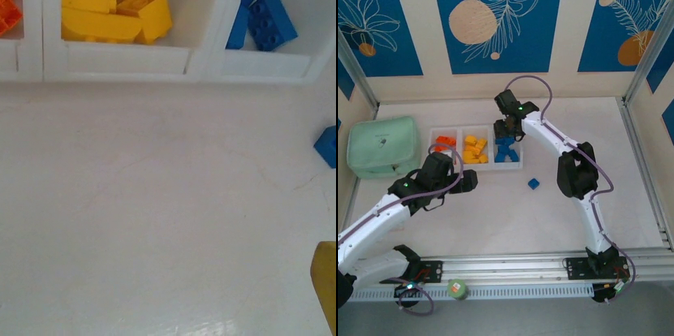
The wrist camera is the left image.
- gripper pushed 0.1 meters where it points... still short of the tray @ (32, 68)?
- yes
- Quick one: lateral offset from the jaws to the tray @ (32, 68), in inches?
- left by 3.1 inches
